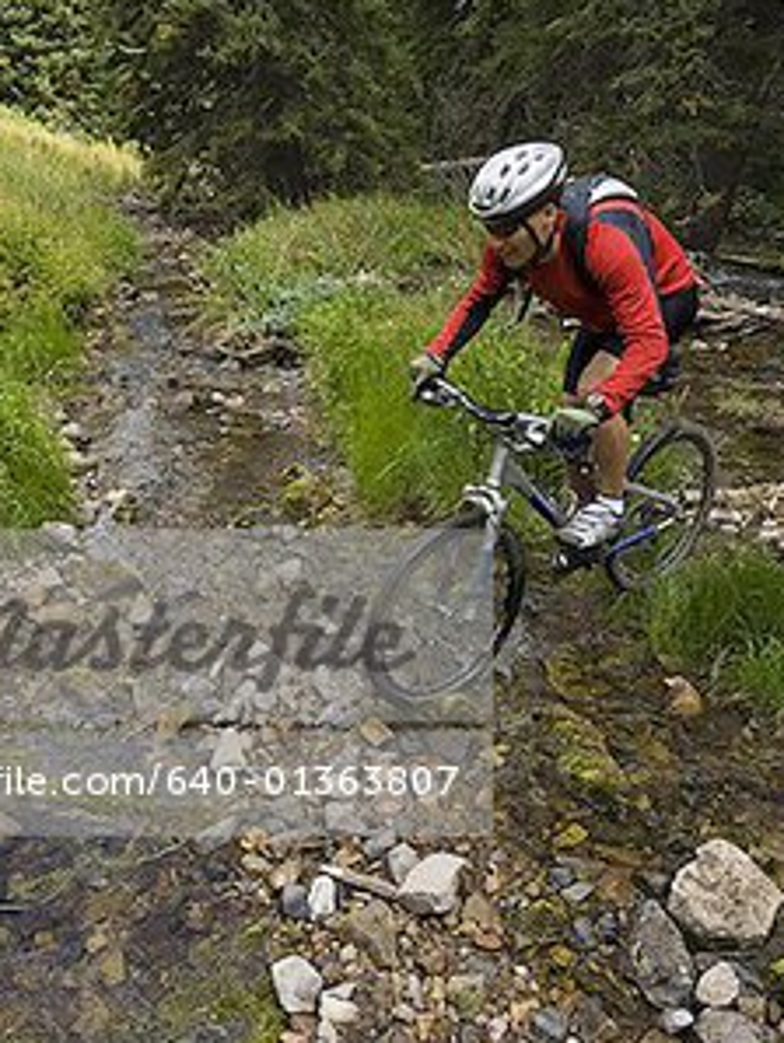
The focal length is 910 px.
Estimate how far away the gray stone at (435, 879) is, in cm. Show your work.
Edge pixels: (399, 885), (460, 885)
True size ≈ 25.0 cm
Size in the image = 460 - 399 = 61 px
Distance = focal length × true size / size in the image = 910 × 25.0 / 61 = 373.0 cm
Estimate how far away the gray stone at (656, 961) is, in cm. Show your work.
Edge pixels: (639, 905), (680, 1008)
True size ≈ 41.7 cm
Size in the image = √((680 - 639)² + (1008 - 905)²) = 111 px
Distance = focal length × true size / size in the image = 910 × 41.7 / 111 = 341.9 cm
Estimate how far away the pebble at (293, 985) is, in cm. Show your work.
Edge pixels: (296, 955), (296, 1016)
True size ≈ 22.5 cm
Size in the image = 1016 - 955 = 61 px
Distance = focal length × true size / size in the image = 910 × 22.5 / 61 = 335.7 cm
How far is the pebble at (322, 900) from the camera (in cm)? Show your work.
Edge pixels: (322, 873), (322, 920)
True size ≈ 19.2 cm
Size in the image = 920 - 873 = 47 px
Distance = focal length × true size / size in the image = 910 × 19.2 / 47 = 371.7 cm
